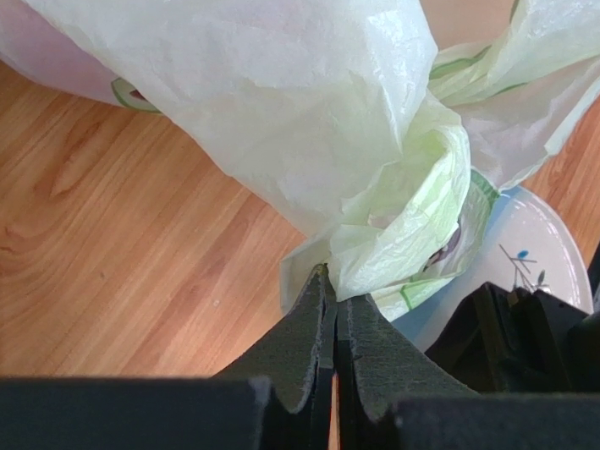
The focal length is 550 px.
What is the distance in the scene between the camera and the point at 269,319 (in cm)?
34.0

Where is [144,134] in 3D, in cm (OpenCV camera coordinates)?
(-8.9, -5.2, 32.0)

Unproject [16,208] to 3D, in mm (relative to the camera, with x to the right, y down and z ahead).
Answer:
(-145, -9, 292)

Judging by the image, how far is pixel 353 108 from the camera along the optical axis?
13.6 centimetres

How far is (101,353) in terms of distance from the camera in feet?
0.991

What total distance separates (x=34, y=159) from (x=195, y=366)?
14.2 cm

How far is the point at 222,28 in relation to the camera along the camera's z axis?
5.53 inches

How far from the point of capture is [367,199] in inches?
5.31

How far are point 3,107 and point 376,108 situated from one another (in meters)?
0.235

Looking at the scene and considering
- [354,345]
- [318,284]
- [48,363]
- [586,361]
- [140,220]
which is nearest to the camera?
[354,345]

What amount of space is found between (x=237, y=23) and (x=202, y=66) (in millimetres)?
14

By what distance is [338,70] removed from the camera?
0.445ft

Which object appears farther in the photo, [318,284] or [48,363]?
[48,363]

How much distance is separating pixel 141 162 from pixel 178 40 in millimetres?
185

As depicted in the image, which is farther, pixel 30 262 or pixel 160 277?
pixel 160 277

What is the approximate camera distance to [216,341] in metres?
0.326

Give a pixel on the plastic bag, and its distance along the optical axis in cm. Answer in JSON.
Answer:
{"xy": [211, 43], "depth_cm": 14.1}

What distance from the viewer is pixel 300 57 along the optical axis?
5.41 inches
